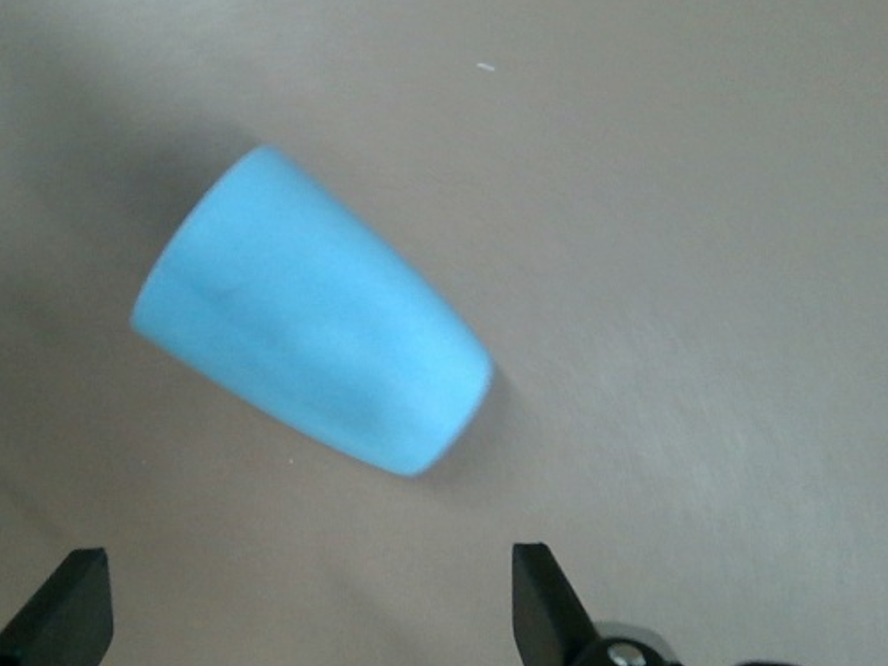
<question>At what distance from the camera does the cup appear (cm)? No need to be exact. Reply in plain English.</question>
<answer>I'd estimate 20 centimetres.</answer>
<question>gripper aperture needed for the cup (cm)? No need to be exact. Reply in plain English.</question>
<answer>That'd be about 7 centimetres.</answer>
